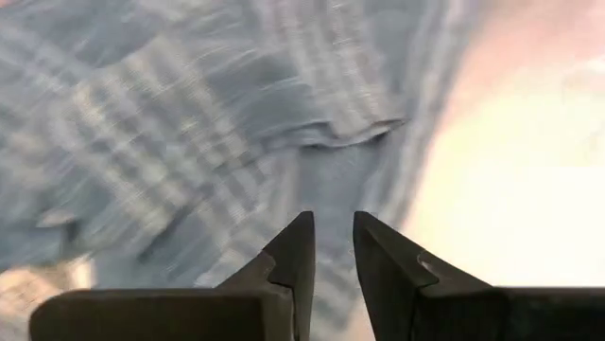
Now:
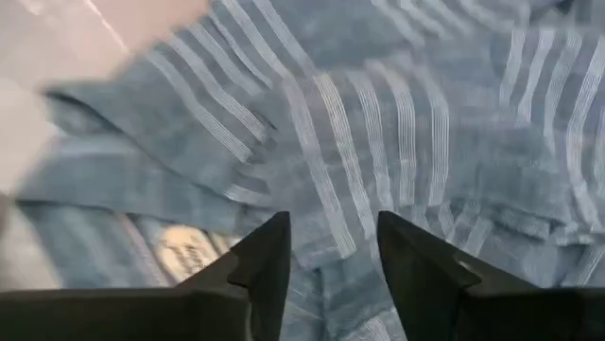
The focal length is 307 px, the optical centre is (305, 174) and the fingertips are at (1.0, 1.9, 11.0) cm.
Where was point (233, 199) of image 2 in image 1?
[44, 226]
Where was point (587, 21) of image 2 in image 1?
out of view
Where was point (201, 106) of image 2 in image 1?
out of view
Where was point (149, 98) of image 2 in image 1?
out of view
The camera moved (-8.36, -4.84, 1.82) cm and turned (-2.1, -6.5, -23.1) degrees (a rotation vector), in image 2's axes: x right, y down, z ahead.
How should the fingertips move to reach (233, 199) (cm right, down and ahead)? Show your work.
Match in image 1: (44, 226)
Lens distortion: small
With the camera's turn undone = (44, 226) rotated by (2.1, 6.5, 23.1) degrees = (101, 120)
Shift in x = 101 - 233 = -132 px
Pixels from centre = 101 - 305 = -204 px
Depth = (focal length × move right - pixels from centre × move ahead) / shift = (307 × (-8.36) - (-204) × 1.82) / (-132) = (-2566.52 - (-371.28)) / (-132) = -2195.24 / (-132) = 16.6 cm
Right of the camera = (x - centre x) × depth / focal length = (233 - 305) × 16.6 / 307 = -3.9 cm
Down from the camera = (y - centre y) × depth / focal length = (199 - 174) × 16.6 / 307 = 1.4 cm
Offset = (right, down, depth) - fingertips = (-3.9, 1.4, 16.6) - (1.0, 1.9, 11.0) = (-4.9, -0.5, 5.6) cm
Is that point where the fingertips would close? no
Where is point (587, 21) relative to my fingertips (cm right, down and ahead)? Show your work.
Match in image 1: out of view, so can't triangulate
Estimated depth ≈ 20.5 cm
Right of the camera ≈ 19.0 cm
Down from the camera ≈ -10.3 cm
Offset = (right, down, depth) - fingertips = (19.0, -10.3, 20.5) - (1.0, 1.9, 11.0) = (18.0, -12.2, 9.5) cm
Is that point where the fingertips would close? no
